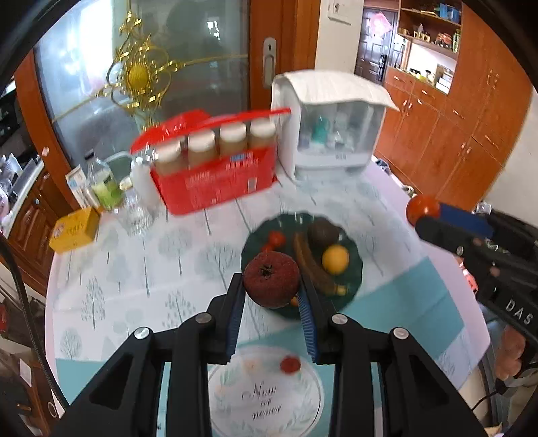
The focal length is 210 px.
Prompt: I'm curious, is the yellow-orange citrus at (335, 259) narrower than 11 cm? (yes/no)
Response: Yes.

Prompt: where is the yellow-orange citrus at (335, 259) relative to the dark green bowl at (353, 245) in camera left/right, up/down, forward/back terms?
Response: Left: 5.5 cm, down: 2.0 cm, back: 4.3 cm.

